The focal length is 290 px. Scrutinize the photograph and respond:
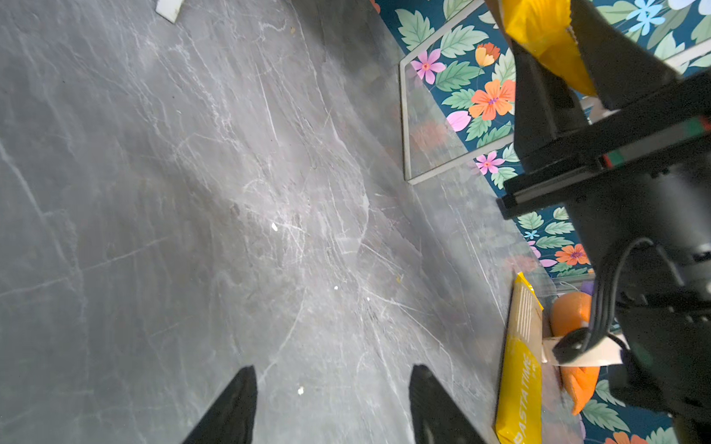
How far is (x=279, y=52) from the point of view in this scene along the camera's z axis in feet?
0.845

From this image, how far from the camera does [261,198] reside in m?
0.204

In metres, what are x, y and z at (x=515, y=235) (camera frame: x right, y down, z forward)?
(0.365, 0.030, 0.689)

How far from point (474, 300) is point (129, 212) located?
0.416 m

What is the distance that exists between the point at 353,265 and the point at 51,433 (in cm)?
19.6

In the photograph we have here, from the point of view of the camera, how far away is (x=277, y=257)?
0.202 m

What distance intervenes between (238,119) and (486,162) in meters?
0.576

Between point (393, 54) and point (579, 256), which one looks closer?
point (393, 54)

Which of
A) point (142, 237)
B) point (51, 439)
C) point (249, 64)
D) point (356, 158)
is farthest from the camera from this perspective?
point (356, 158)

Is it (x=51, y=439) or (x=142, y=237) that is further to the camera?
(x=142, y=237)

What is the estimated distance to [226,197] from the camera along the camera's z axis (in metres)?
0.184

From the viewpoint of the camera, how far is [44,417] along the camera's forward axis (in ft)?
0.344

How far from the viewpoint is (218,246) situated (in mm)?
173

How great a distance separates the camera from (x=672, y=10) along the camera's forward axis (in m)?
0.416

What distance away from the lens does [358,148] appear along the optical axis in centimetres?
31.0

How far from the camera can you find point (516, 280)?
569 millimetres

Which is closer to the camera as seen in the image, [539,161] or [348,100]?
[539,161]

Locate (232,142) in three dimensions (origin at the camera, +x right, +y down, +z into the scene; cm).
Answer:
(-8.8, -5.3, 19.8)

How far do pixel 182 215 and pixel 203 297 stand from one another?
1.81 inches

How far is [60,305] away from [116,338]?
0.026m

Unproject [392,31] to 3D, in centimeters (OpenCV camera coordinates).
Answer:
(6.1, -30.5, 49.3)

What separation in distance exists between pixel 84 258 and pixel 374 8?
47.4cm

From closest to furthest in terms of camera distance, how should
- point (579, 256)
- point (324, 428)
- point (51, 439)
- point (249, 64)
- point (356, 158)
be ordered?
point (51, 439)
point (324, 428)
point (249, 64)
point (356, 158)
point (579, 256)
